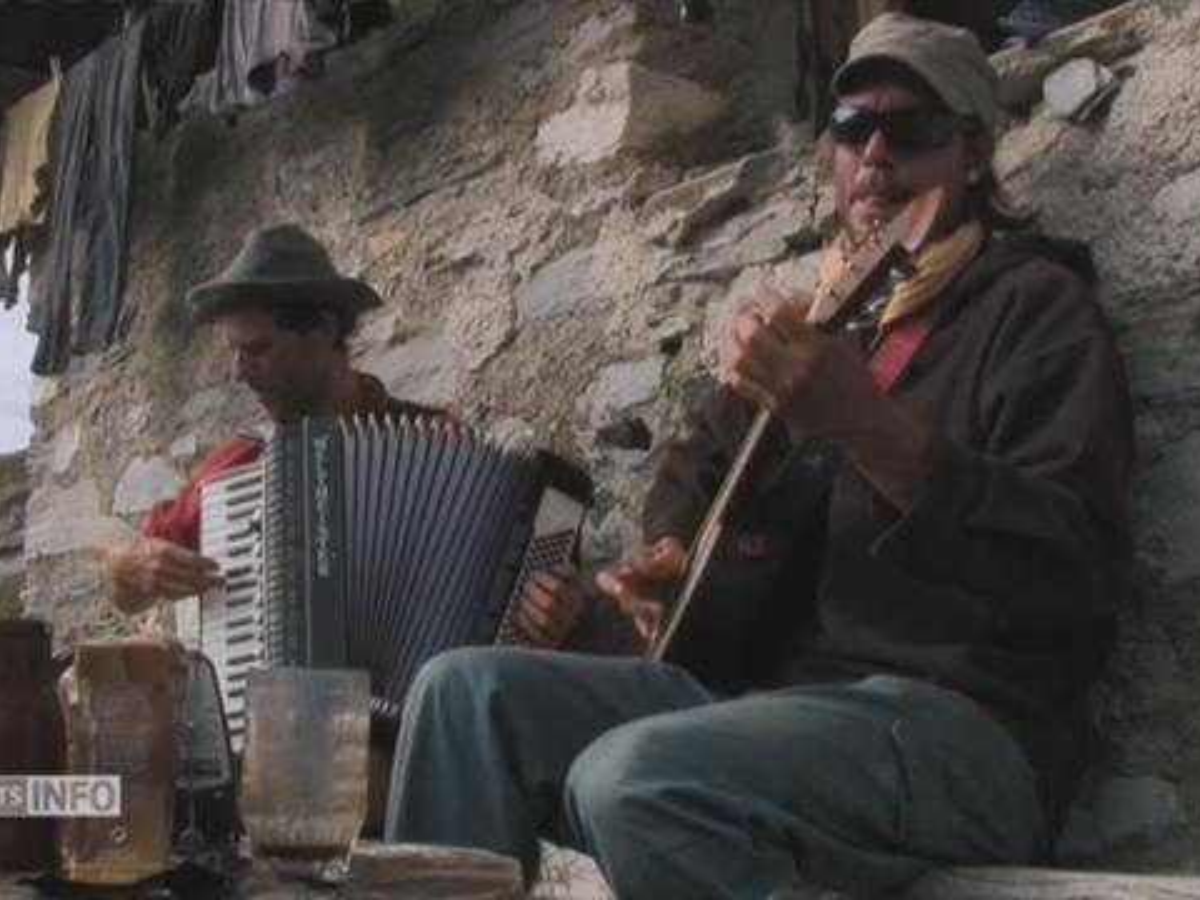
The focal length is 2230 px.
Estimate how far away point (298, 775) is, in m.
2.16
